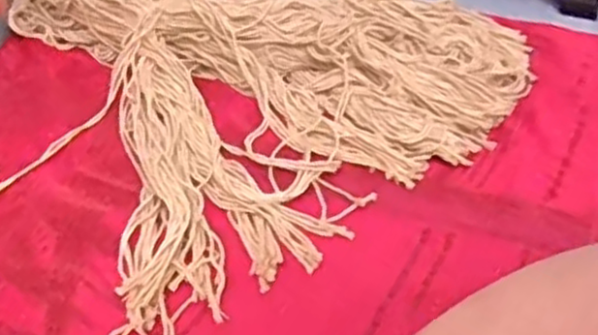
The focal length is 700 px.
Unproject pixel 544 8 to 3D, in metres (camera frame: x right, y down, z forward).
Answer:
(0.746, -0.485, 2.130)

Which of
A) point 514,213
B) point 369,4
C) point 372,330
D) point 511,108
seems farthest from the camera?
point 369,4

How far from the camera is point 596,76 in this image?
1.573 feet

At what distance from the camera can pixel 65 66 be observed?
1.706ft

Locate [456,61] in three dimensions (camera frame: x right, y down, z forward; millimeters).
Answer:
(108, -73, 482)

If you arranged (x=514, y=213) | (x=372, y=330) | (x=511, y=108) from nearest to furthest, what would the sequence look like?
(x=372, y=330), (x=514, y=213), (x=511, y=108)

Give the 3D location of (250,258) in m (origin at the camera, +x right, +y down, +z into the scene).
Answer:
(-0.026, 0.049, 0.380)

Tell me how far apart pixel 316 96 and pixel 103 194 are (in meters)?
0.153

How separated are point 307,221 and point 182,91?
13.7 cm

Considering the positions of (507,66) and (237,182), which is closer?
(237,182)

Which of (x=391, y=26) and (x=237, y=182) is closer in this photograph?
(x=237, y=182)

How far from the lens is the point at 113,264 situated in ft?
1.254

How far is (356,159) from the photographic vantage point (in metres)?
0.436

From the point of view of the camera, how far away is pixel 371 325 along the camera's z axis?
35.7cm

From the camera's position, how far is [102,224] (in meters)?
0.403

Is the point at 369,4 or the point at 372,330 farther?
the point at 369,4

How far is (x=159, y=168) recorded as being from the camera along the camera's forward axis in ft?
1.361

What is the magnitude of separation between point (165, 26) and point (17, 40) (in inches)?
5.07

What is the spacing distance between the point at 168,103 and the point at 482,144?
20.5cm

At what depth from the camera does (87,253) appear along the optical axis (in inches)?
15.26

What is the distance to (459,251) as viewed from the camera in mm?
387

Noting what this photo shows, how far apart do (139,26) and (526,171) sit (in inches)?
11.19
